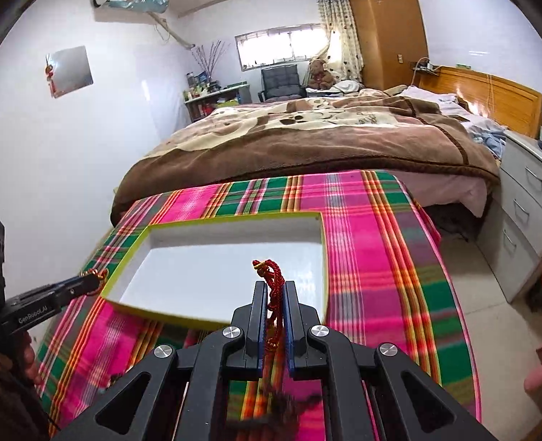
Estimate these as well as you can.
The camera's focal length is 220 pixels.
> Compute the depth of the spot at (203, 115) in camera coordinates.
about 2483 millimetres
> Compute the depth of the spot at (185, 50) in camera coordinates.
about 2174 millimetres
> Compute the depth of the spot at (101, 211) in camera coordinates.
about 1289 millimetres
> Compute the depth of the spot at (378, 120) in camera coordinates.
about 915 millimetres
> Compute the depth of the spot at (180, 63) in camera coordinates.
about 2151 millimetres
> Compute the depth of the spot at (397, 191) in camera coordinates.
about 333 millimetres
